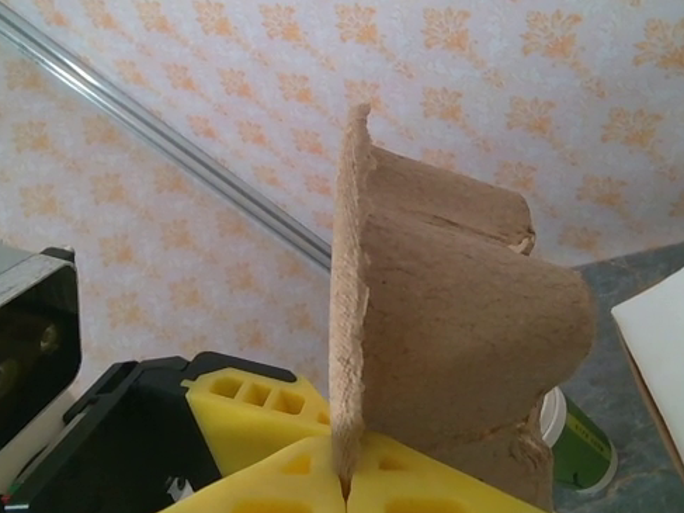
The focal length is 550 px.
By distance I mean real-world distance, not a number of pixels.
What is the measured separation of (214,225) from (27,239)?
0.270 metres

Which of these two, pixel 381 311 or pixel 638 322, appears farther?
pixel 638 322

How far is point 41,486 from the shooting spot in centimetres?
15.1

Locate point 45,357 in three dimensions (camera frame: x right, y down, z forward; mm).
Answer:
(-84, 29, 155)

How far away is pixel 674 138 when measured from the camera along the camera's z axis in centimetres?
50.6

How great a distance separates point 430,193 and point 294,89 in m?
0.599

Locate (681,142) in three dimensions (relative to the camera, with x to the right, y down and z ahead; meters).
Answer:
(0.318, -0.106, 0.505)

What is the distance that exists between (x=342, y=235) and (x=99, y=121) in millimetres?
867

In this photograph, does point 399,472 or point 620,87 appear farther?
point 620,87

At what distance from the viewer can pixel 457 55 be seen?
1.754 feet

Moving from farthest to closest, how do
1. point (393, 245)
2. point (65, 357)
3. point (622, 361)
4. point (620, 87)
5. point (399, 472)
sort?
point (622, 361) → point (620, 87) → point (65, 357) → point (393, 245) → point (399, 472)

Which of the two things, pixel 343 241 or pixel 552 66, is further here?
pixel 552 66

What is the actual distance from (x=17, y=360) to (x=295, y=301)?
81.6 cm

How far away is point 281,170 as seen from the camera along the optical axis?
84.3 cm

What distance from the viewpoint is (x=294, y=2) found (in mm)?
565

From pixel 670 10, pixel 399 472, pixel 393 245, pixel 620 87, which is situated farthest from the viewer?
pixel 620 87

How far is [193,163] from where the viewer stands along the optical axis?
0.887 metres

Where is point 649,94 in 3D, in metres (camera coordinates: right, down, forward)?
(0.274, -0.144, 0.481)

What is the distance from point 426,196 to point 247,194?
0.834 meters

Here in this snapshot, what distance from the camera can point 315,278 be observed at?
3.239 ft

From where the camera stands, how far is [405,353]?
9.3 centimetres

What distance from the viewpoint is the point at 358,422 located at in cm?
7.8

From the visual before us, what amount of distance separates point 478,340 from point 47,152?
0.852m
